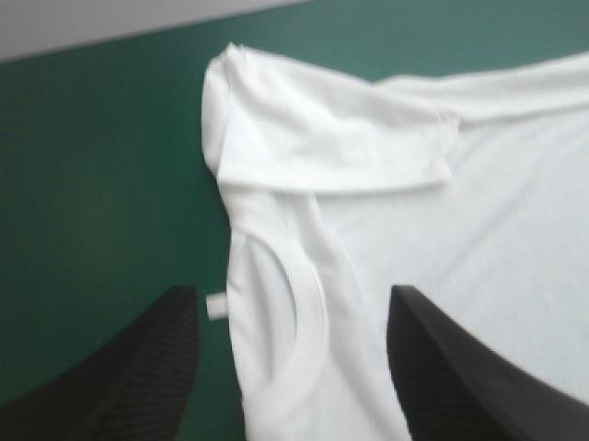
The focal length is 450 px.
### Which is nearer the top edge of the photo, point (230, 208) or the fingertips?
Point (230, 208) is nearer the top of the photo than the fingertips.

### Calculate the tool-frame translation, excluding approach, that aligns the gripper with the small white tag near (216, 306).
In the gripper's frame, pointing the fingers straight at the small white tag near (216, 306) calls for a shift of 6 centimetres to the left and 12 centimetres down.

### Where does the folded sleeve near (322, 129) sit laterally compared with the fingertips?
For the folded sleeve near (322, 129): 3 centimetres to the right.

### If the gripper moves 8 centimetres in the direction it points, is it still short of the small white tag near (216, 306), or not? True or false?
True.

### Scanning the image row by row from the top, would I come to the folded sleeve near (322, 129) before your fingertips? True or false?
True.

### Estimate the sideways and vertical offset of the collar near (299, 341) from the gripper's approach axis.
To line the gripper up with the collar near (299, 341) in its own frame, it should move 1 centimetre to the right and 14 centimetres down.

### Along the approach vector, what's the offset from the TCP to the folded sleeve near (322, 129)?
Close to 27 centimetres.

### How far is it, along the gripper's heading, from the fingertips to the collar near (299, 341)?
16 centimetres or so.

